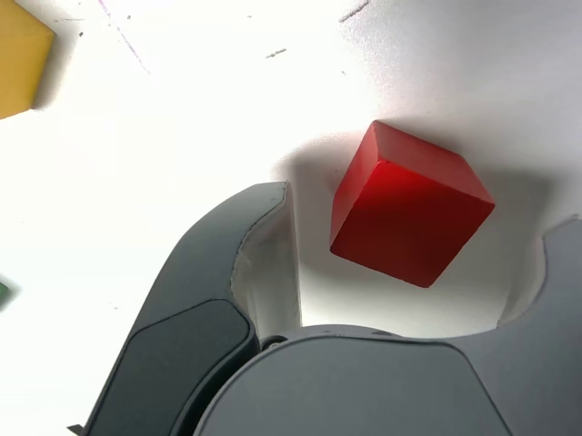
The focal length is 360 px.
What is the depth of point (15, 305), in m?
0.245
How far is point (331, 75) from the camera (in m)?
0.134
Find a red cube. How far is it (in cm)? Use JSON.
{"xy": [409, 203], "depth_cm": 11.3}
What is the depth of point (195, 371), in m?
0.062
